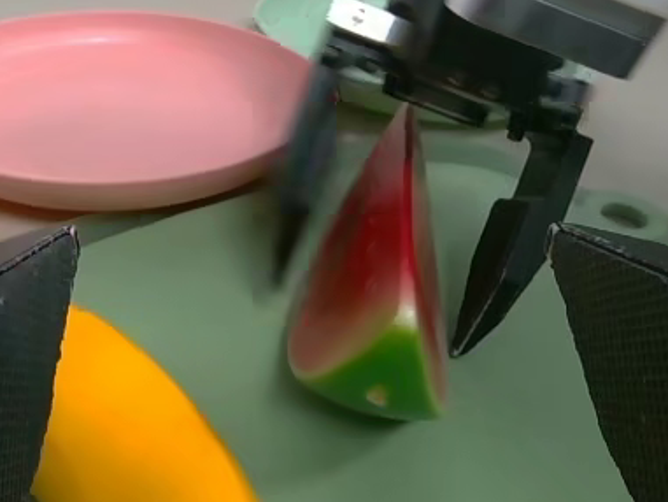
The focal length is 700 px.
the spot at pixel (618, 381) depth estimate: 9.0 cm.
camera-to-spot at pixel (540, 118) distance: 22.1 cm.
more distant of the spot at pixel (262, 111) / the spot at pixel (405, 83): The spot at pixel (262, 111).
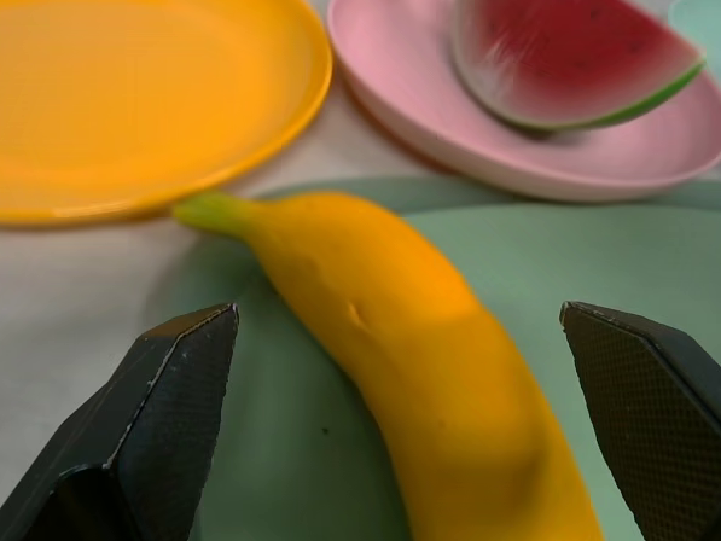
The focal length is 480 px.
the spot at pixel (372, 141) depth estimate: 20.2 cm.
camera-to-spot at pixel (288, 228) distance: 13.0 cm.
more distant of the spot at pixel (292, 33) / the spot at pixel (604, 353): The spot at pixel (292, 33).
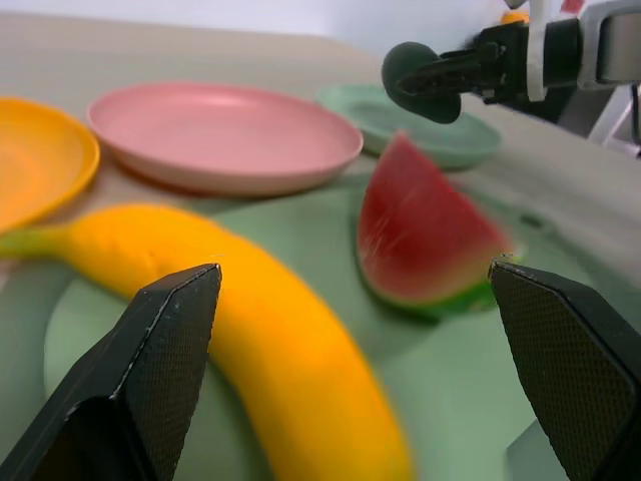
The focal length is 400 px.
the spot at pixel (513, 329) depth estimate: 9.0 cm.
camera-to-spot at pixel (584, 400) distance: 6.6 cm.
more distant of the spot at pixel (389, 171) / the spot at pixel (301, 327): The spot at pixel (389, 171).
